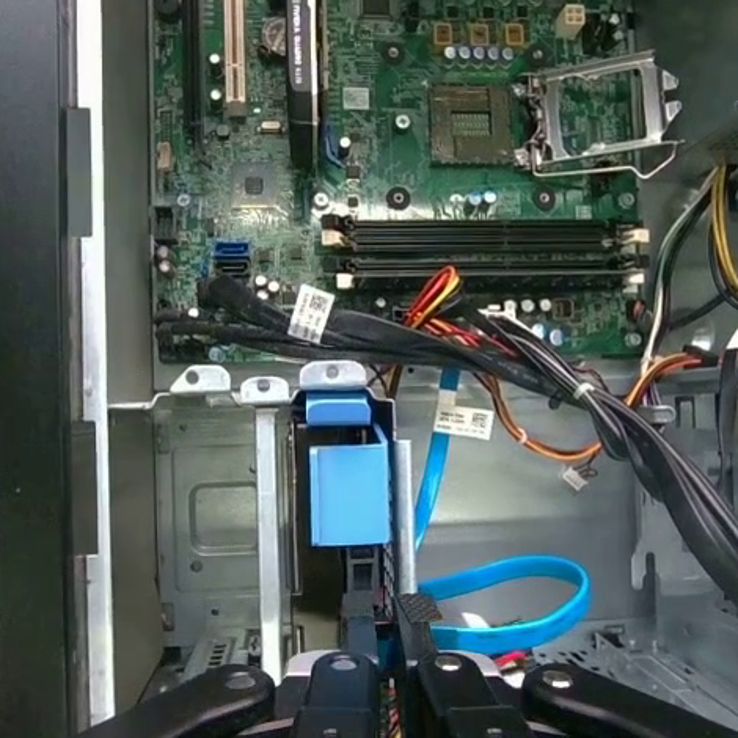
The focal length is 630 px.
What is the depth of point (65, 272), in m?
0.14
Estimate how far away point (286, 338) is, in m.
0.24
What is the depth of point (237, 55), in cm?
29.3
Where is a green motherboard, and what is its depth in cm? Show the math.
Pixel: (427, 121)
Edges: (153, 178), (633, 178)
Size in pixels = 633 − 153 = 480 px
Actual size ≈ 24.0 cm
Distance = focal length × actual size ÷ size in pixels = 630 × 24.0 ÷ 480 = 31.5 cm
